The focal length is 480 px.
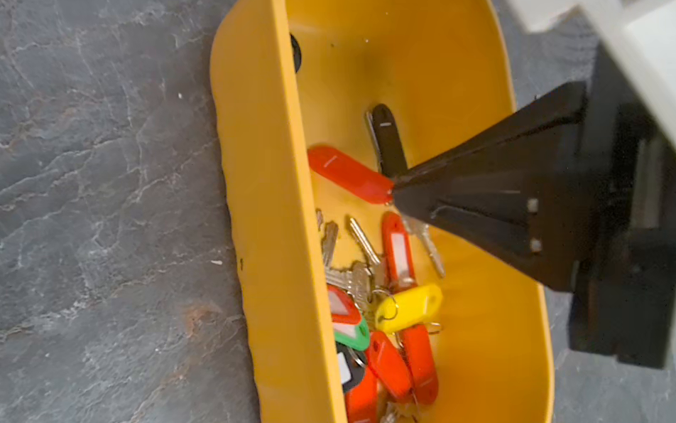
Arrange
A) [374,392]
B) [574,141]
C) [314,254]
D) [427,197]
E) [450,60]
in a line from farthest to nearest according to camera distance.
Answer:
[450,60], [374,392], [427,197], [574,141], [314,254]

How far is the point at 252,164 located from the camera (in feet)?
0.628

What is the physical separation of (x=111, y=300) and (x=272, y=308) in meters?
0.064

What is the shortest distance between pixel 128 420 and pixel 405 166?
0.212 m

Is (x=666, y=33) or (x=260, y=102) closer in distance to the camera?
(x=666, y=33)

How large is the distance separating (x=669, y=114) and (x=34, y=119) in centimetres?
19.6

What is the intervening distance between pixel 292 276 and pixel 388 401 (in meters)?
0.132

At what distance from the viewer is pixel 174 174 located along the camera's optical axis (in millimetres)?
200

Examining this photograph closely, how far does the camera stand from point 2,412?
0.447ft

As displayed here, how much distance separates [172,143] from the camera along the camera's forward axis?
0.202 m

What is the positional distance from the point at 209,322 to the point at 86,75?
109 mm

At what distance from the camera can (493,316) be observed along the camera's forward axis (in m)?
0.292

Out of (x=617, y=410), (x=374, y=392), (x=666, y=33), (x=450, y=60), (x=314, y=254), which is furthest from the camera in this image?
(x=617, y=410)

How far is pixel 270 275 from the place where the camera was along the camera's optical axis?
0.618 ft

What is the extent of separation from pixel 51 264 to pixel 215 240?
2.88 inches

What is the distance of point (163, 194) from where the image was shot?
0.638 feet

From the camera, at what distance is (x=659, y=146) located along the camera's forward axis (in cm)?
17.0

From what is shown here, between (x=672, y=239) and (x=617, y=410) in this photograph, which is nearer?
(x=672, y=239)

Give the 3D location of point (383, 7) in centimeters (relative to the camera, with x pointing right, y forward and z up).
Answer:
(2.0, 27.8, 10.0)

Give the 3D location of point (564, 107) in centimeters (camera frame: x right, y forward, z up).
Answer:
(7.9, 20.2, 3.4)

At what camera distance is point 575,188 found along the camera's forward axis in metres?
0.181

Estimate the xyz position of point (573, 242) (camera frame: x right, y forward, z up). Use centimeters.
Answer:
(7.9, 19.1, -1.2)

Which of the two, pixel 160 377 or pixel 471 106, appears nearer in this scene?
pixel 160 377
